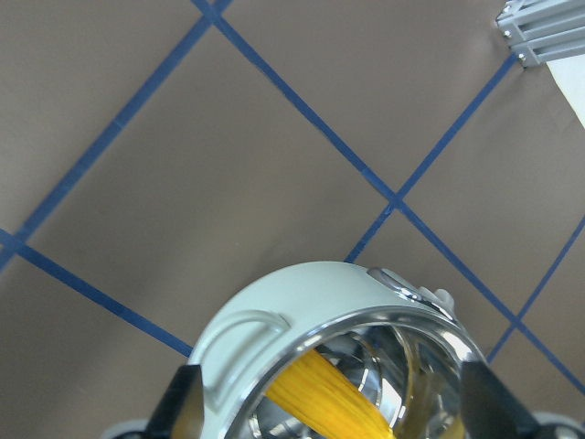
> Please report the distance between the lens and point column 505, row 91.
45.9 cm.
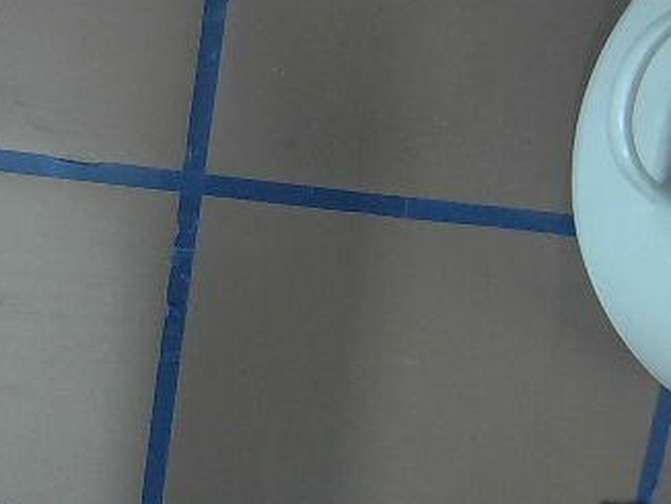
> Please report the distance between the lens and point column 396, row 217.
43.9 cm.
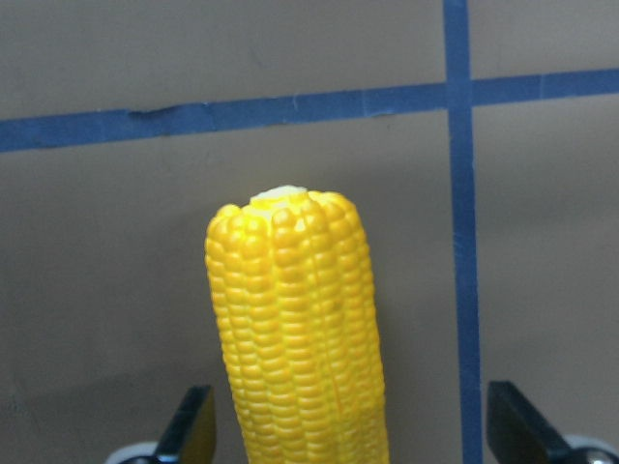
> Please report the distance between the lens and point column 429, row 63.
16.4 cm.
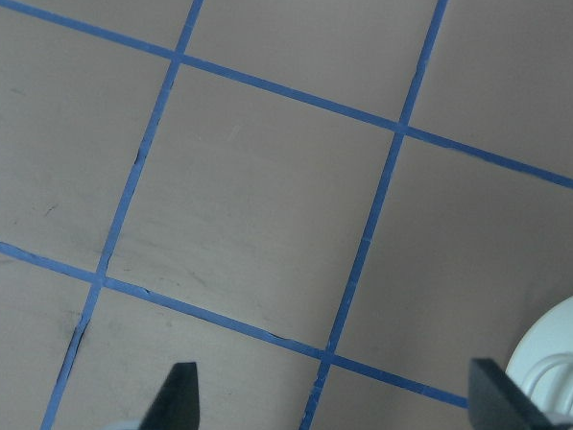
> Please report the distance between the lens and point column 476, row 82.
44.1 cm.
